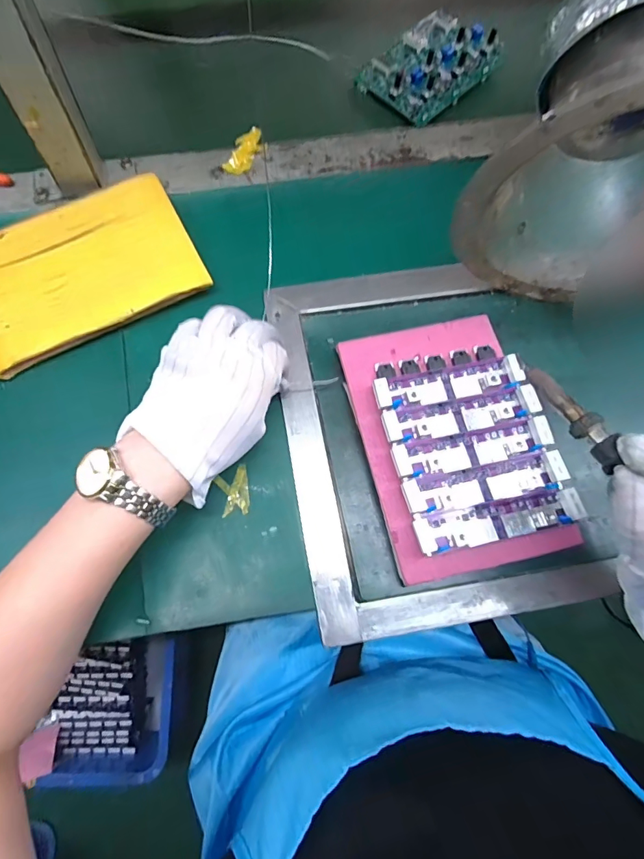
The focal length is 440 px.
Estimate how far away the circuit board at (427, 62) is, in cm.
48.0
